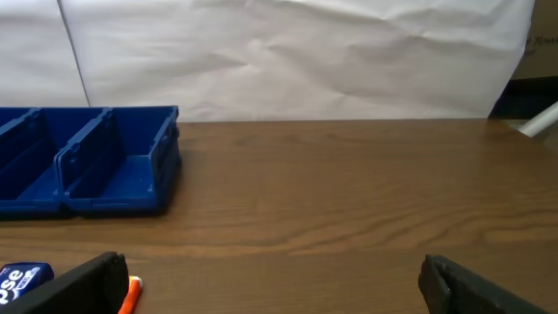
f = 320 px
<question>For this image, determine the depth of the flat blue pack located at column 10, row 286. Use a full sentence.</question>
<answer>From where the picture was taken, the flat blue pack located at column 10, row 286 is about 9.7 in away.</answer>
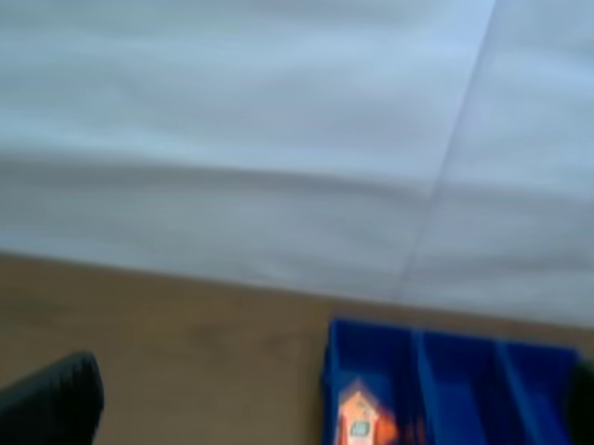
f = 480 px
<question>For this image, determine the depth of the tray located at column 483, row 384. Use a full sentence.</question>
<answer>From where the picture was taken, the tray located at column 483, row 384 is about 21.7 in away.</answer>
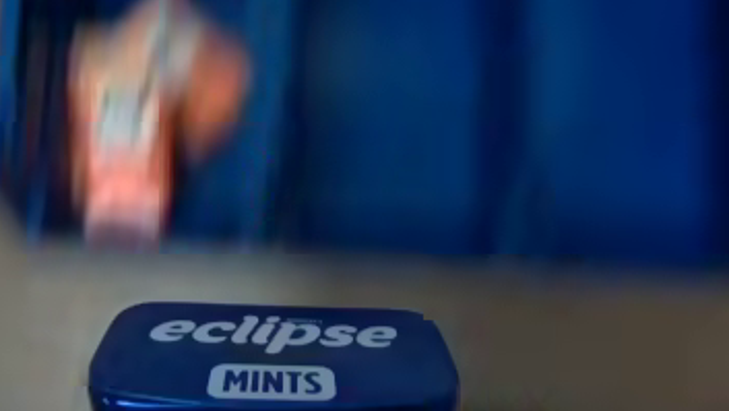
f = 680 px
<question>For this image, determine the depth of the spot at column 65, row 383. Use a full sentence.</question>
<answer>From where the picture was taken, the spot at column 65, row 383 is about 11.4 in away.</answer>
